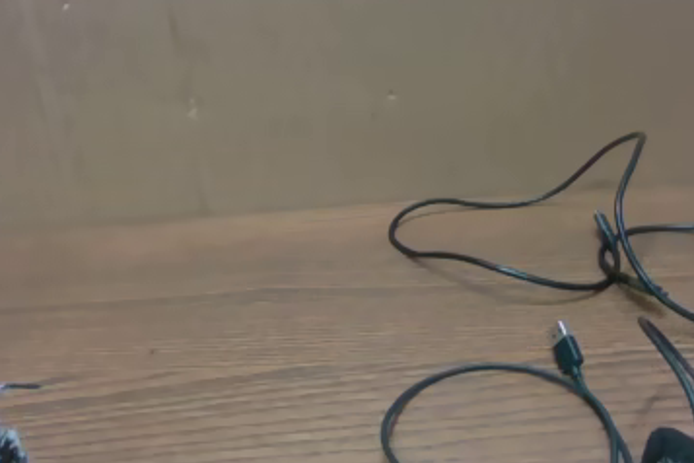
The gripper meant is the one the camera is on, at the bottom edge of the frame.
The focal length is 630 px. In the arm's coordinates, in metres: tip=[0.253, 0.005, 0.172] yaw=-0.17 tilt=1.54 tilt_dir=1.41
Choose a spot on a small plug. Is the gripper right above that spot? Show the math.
Small plug: at (566, 353)
Where the gripper would land: below the image
Error right in the image ≈ 0.120 m
Error up in the image ≈ 0.236 m
Image right, in the arm's axes = (cos(yaw), sin(yaw)) = (cos(-0.17), sin(-0.17)) = (0.986, -0.169)
Image up, in the arm's axes = (-sin(yaw), cos(yaw)) = (0.169, 0.986)
Move = error right * image right + error up * image up = 0.120 * (0.986, -0.169) + 0.236 * (0.169, 0.986) = (0.158, 0.212) m
Goal = tip + move = (0.253, 0.005) + (0.158, 0.212) = (0.411, 0.217) m
Distance to move = sqrt(0.158^2 + 0.212^2) = 0.264 m
Lined up (within 0.02 m)? 0.264 >= 0.02, so no
